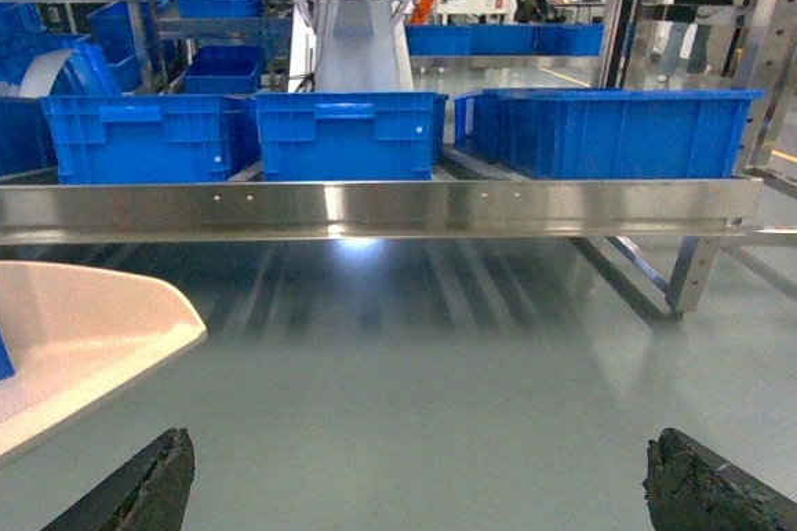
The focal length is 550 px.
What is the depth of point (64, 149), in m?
1.010
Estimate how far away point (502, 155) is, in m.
1.395
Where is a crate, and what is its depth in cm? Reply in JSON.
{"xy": [142, 139], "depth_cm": 101.6}
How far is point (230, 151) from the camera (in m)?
1.104
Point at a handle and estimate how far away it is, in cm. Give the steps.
Pixel: (109, 113)
Opposite edges: (99, 115), (160, 115)
Size in pixels = 160 − 99 = 61 px
Physical size ≈ 10.7 cm
Depth = focal length × physical size ÷ size in pixels = 550 × 10.7 ÷ 61 = 96.5 cm
